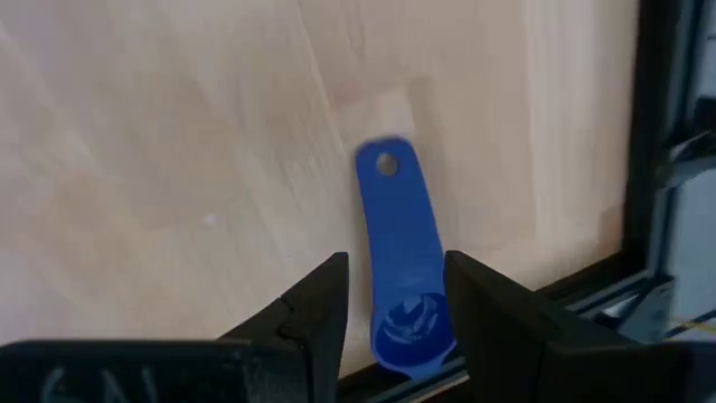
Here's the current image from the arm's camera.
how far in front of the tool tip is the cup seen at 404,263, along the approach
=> 6 cm
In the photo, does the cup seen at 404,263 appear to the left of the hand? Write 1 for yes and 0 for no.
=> 0
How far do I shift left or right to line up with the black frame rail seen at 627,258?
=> 16 cm right
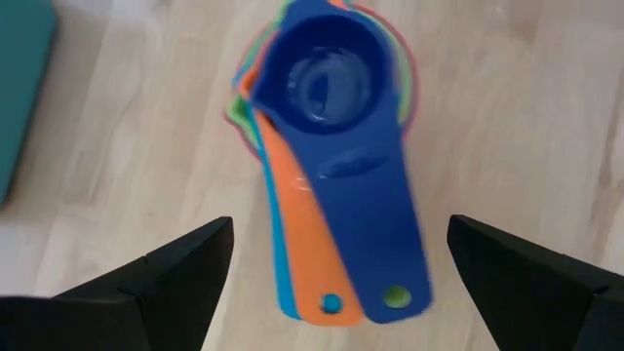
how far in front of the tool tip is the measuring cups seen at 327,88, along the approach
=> 4 cm
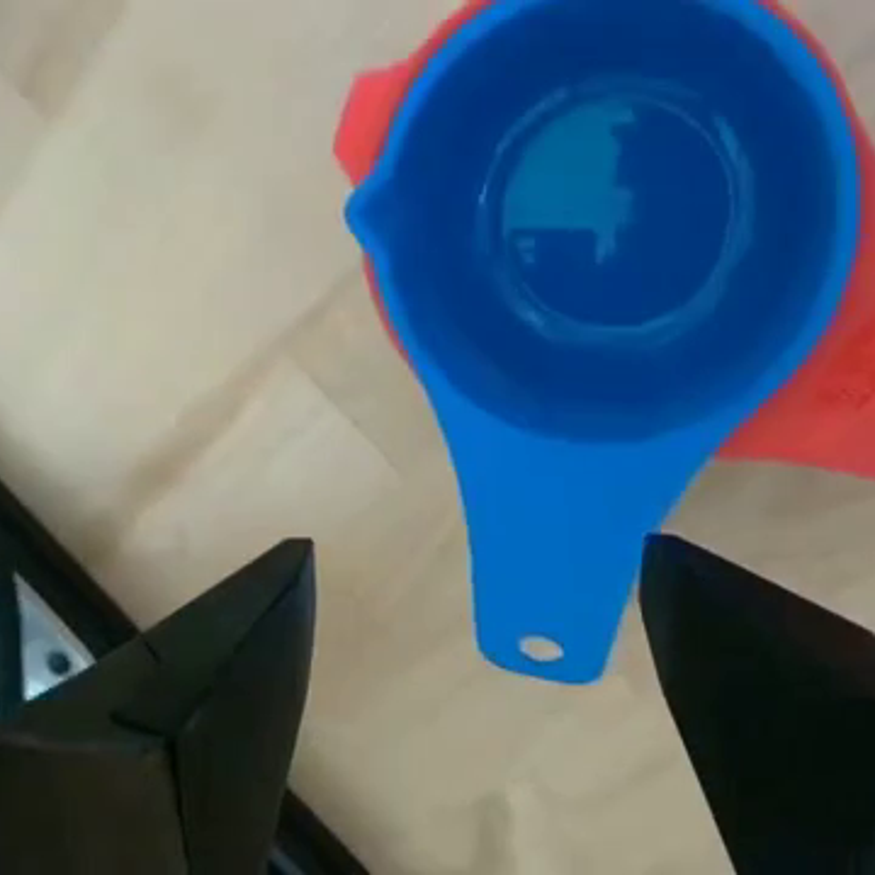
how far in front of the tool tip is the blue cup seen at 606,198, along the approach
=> 7 cm
